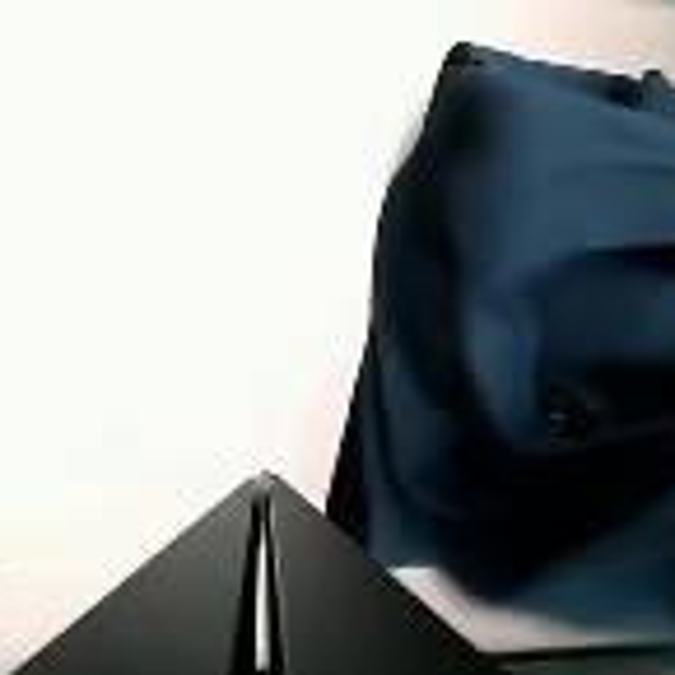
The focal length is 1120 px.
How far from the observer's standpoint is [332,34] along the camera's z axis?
320 millimetres

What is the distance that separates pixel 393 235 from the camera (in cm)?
34.9

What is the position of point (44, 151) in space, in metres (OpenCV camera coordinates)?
(-0.079, -0.050, 0.298)

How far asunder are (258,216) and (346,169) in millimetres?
30

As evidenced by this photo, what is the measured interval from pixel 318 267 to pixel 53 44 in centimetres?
10.0

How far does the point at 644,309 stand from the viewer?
0.384 metres

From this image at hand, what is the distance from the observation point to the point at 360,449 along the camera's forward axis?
1.195 ft

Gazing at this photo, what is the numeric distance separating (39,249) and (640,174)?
7.54 inches

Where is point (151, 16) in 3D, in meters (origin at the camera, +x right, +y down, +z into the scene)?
(-0.050, -0.087, 0.300)

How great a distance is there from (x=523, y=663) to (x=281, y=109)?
228 mm

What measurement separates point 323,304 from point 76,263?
0.076 meters

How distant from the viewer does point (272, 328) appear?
1.105 ft

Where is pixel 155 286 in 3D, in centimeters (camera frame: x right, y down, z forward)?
(-5.2, -1.5, 32.0)

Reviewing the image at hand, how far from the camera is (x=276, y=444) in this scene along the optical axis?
0.349 metres

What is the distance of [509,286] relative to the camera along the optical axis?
14.11 inches

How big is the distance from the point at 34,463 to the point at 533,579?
0.611 ft

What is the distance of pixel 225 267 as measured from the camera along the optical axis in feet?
1.070

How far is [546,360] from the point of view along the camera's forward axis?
37.5 cm
